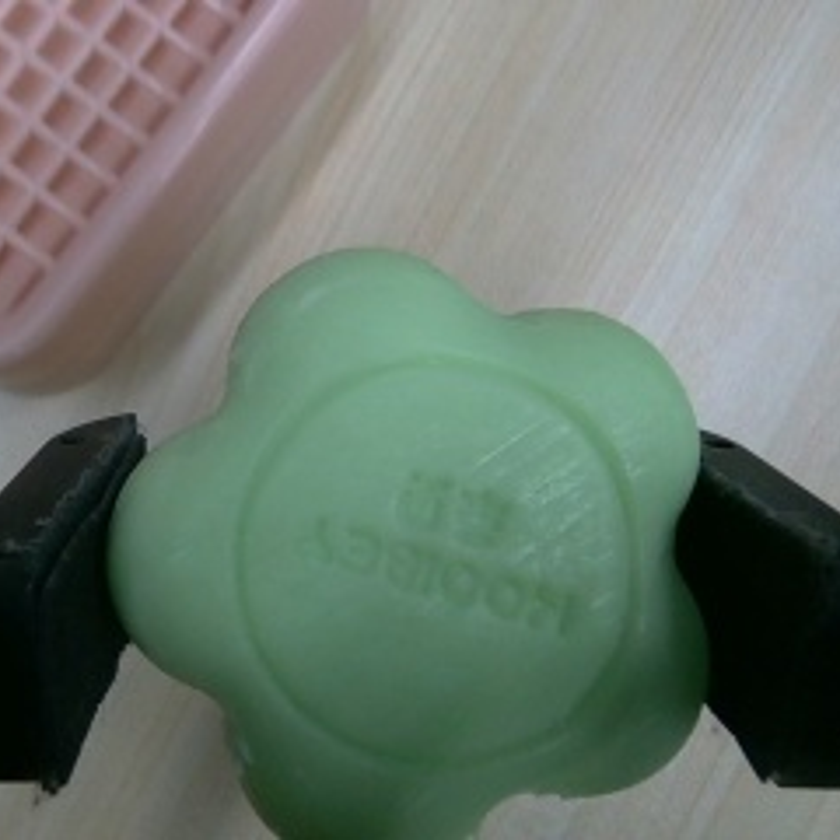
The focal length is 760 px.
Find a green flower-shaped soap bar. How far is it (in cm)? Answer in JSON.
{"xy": [393, 537], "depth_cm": 7.3}
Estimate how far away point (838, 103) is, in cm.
16.3
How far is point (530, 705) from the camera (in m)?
0.07
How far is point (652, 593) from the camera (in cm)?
7.7
